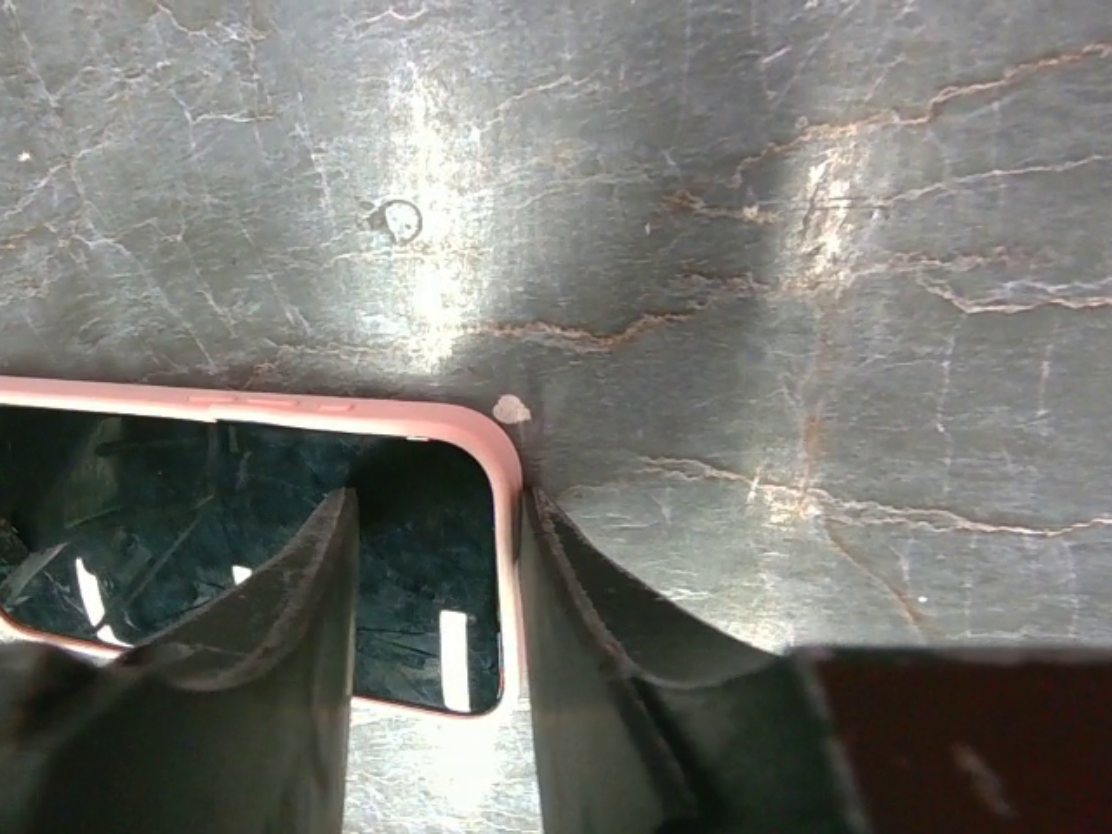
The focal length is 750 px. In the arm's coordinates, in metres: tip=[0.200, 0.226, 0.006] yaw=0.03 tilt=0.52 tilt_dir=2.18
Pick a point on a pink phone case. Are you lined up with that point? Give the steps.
Pink phone case: pixel (435, 421)
Where the gripper would land: (439, 506)
Gap right in the image ≈ -0.001 m
Gap up in the image ≈ 0.018 m
Image right, in the arm's axes = (cos(yaw), sin(yaw)) = (cos(0.03), sin(0.03)) = (1.000, 0.030)
Image up, in the arm's axes = (-sin(yaw), cos(yaw)) = (-0.030, 1.000)
Move = gap right · image right + gap up · image up = -0.001 · (1.000, 0.030) + 0.018 · (-0.030, 1.000) = (-0.002, 0.018) m
Goal = tip + move = (0.200, 0.226) + (-0.002, 0.018) = (0.198, 0.244) m
Length of the move = √((-0.002)² + 0.018²) = 0.018 m
Lined up (within 0.02 m)? 0.018 < 0.02, so yes
